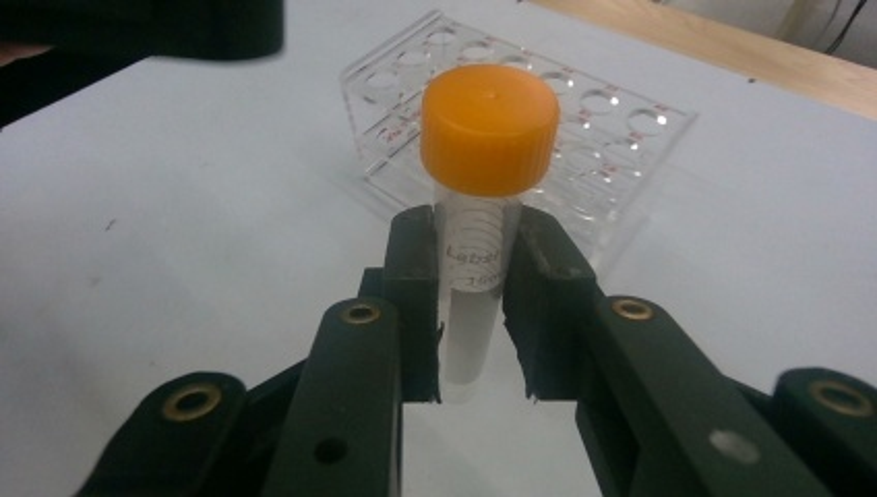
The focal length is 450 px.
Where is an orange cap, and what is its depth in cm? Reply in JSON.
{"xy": [491, 108], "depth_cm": 6.5}
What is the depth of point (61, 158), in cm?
30.7
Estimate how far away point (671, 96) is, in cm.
31.6
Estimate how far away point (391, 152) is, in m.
0.28
